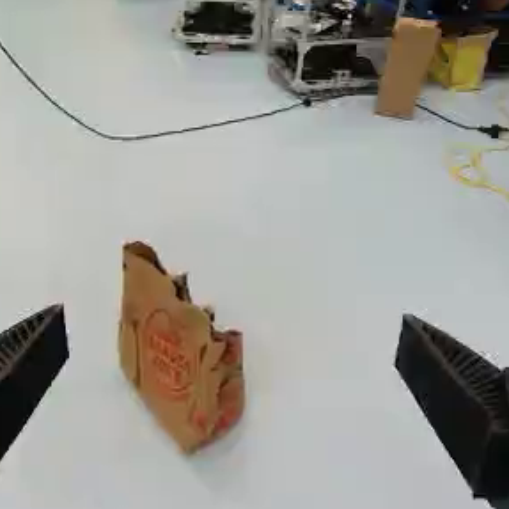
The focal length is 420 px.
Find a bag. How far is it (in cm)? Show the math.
Position in the image: (181, 364)
Edges: (123, 289), (236, 421)
Apparent span = √((236 - 123)² + (421 - 289)²) = 174 px
Physical span ≈ 39.8 cm
Depth = focal length · physical span / apparent span = 420 · 39.8 / 174 = 96.1 cm
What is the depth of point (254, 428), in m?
0.972
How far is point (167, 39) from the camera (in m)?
3.009
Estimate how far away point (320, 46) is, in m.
2.274
